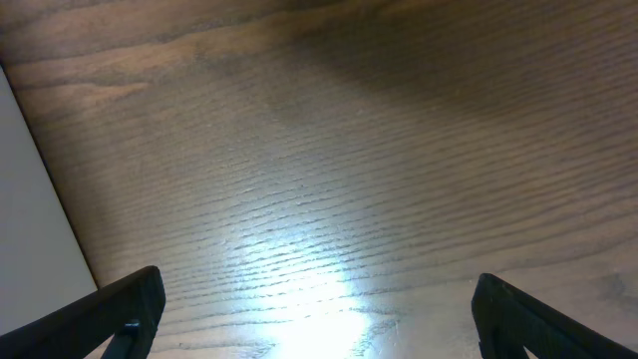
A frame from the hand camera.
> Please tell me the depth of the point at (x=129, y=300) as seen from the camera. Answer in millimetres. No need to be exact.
81 mm
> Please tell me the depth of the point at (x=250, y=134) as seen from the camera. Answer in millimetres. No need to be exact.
191 mm
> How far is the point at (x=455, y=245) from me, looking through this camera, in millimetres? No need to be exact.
196 mm
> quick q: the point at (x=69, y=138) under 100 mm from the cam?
no
